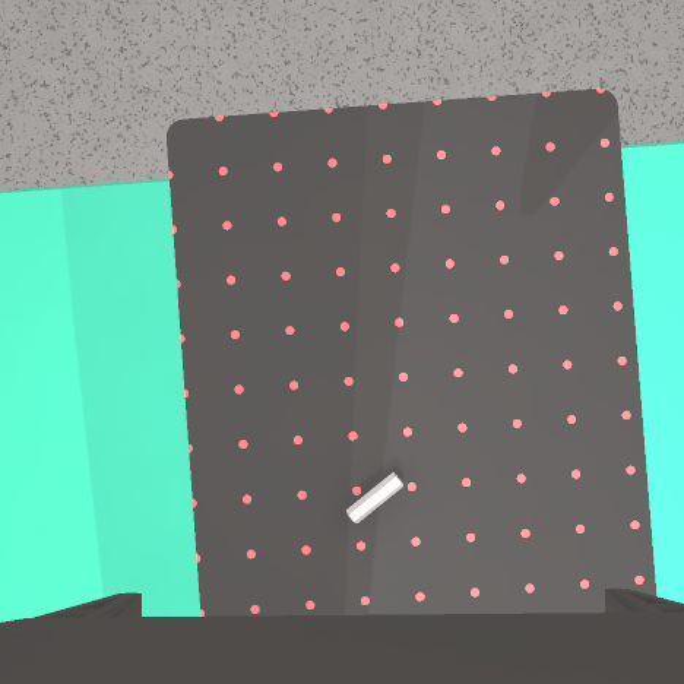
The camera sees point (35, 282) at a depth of 31.9 cm.
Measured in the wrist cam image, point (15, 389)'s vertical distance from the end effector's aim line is 4.8 cm up.
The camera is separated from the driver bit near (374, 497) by 31.0 cm.
